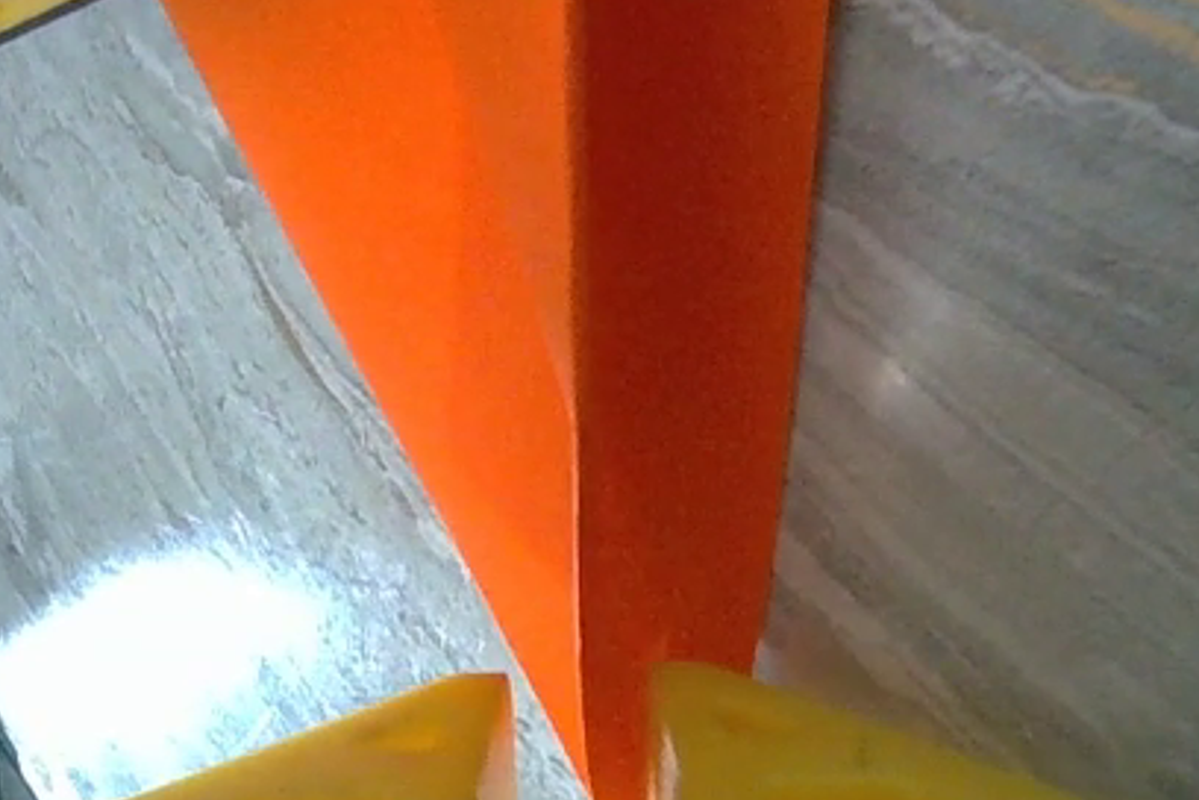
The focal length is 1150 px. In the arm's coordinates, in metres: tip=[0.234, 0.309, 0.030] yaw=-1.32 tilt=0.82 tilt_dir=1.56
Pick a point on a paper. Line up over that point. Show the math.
Paper: at (653, 169)
Going straight down, the gripper lands at: (585, 718)
Gap right in the image ~ 0.006 m
Gap up in the image ~ 0.046 m
Image right, in the arm's axes = (cos(yaw), sin(yaw)) = (cos(-1.32), sin(-1.32)) = (0.248, -0.969)
Image up, in the arm's axes = (-sin(yaw), cos(yaw)) = (0.969, 0.248)
Move = gap right * image right + gap up * image up = 0.006 * (0.248, -0.969) + 0.046 * (0.969, 0.248) = (0.046, 0.006) m
Target = tip + move = (0.234, 0.309) + (0.046, 0.006) = (0.280, 0.315) m
Distance to move = sqrt(0.046**2 + 0.006**2) = 0.046 m
Already lined up (within 0.02 m)? 0.046 >= 0.02, so no
